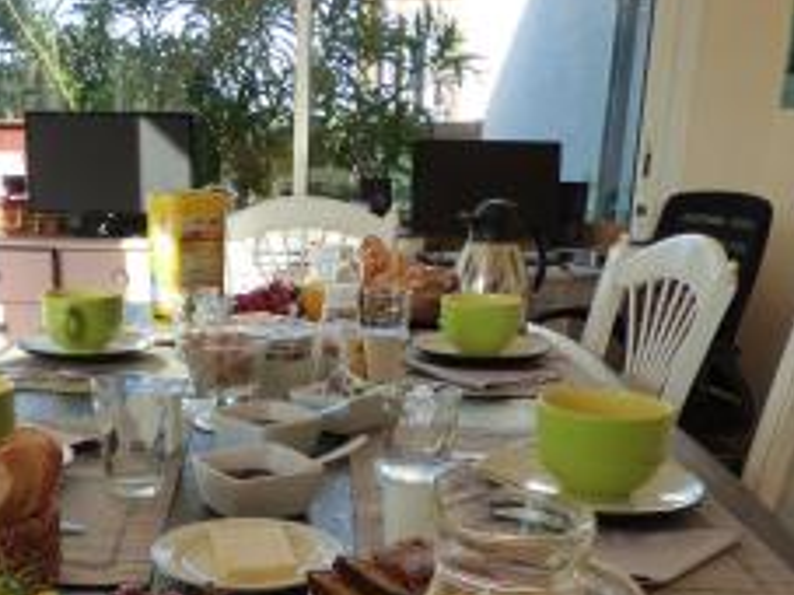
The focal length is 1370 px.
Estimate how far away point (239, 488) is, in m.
1.190
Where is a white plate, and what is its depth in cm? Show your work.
Position in the image: (641, 502)
Edge pixels: (480, 463), (701, 498)
Size in pixels = sqrt((701 - 480)**2 + (498 - 463)**2) = 224 px
Physical size ~ 20.9 cm
Depth = focal length * physical size / size in pixels = 1370 * 20.9 / 224 = 127.8 cm
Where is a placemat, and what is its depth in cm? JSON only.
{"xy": [687, 593], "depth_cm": 106.6}
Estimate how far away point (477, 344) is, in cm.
183.2
